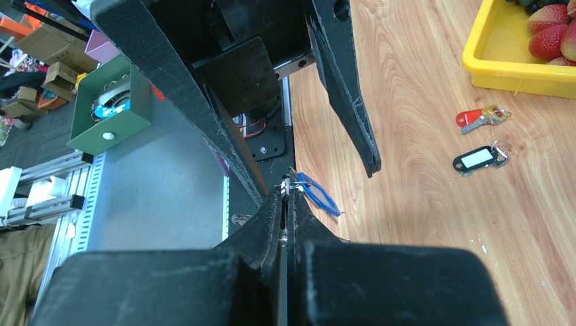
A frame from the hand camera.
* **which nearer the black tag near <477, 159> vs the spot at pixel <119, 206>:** the black tag near <477, 159>
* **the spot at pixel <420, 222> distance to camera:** 35.0 centimeters
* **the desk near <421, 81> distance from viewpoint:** 41.2 centimeters
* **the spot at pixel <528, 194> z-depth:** 31.5 centimeters
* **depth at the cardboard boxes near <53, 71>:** 269.1 centimeters
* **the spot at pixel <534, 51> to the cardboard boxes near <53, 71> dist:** 347.4 centimeters
